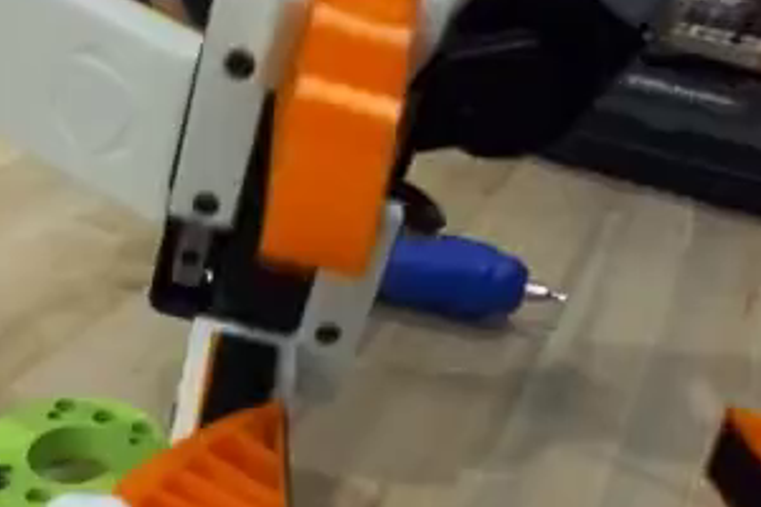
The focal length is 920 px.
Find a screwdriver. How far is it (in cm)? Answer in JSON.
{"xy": [447, 280], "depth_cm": 54.7}
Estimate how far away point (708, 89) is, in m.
0.849
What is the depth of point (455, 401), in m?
0.498
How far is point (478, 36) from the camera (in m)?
0.297
